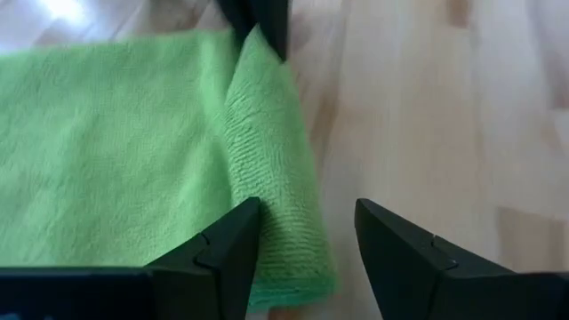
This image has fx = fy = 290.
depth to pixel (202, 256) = 6.3 cm
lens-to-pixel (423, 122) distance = 15.7 cm
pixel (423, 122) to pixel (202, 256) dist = 14.0 cm
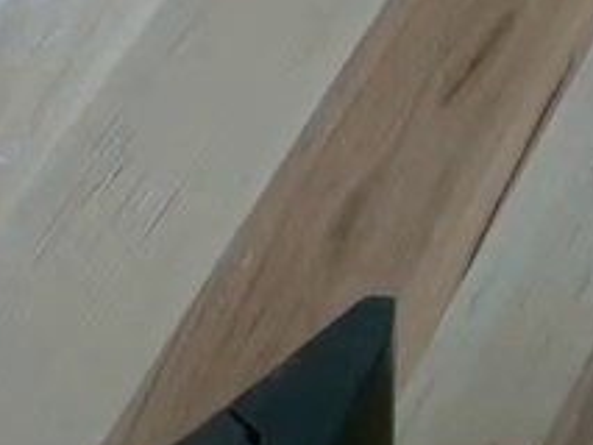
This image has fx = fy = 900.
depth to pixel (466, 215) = 17.3 cm
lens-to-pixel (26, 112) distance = 20.0 cm
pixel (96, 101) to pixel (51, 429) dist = 6.7 cm
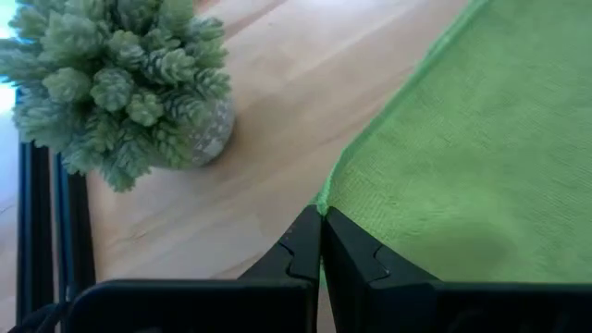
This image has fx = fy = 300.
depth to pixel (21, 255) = 29.1 cm
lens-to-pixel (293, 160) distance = 23.8 cm
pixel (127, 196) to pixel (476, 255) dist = 29.6 cm
